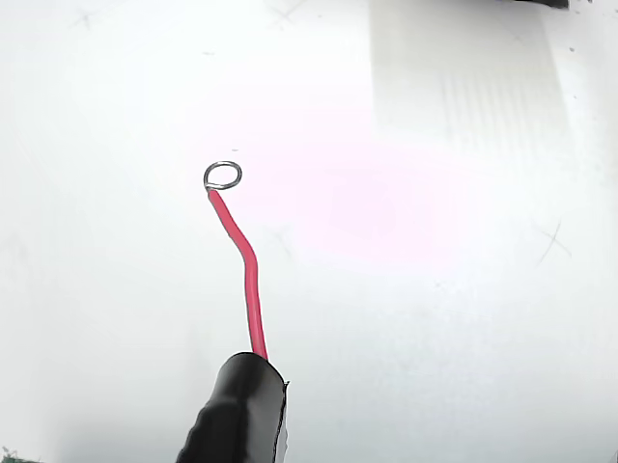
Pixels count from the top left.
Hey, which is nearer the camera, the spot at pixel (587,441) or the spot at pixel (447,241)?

That would be the spot at pixel (587,441).

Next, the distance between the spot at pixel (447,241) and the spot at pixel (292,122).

Estimated: 3.3 inches.

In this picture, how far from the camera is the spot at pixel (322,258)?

That's 10.0 inches.

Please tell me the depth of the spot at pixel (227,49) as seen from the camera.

11.9 inches from the camera.

